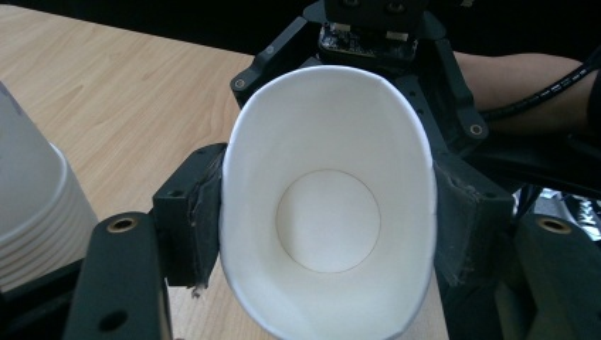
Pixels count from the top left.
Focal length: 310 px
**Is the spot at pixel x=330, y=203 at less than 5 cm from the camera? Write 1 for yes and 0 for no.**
0

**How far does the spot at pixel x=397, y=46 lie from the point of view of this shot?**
I'd estimate 15.2 cm.

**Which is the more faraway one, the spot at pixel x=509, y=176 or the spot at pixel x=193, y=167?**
The spot at pixel x=509, y=176 is further away.

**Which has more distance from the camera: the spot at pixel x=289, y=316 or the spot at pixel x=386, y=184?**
The spot at pixel x=386, y=184, I'd say.

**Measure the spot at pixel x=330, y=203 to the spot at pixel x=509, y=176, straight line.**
roughly 34.0 cm

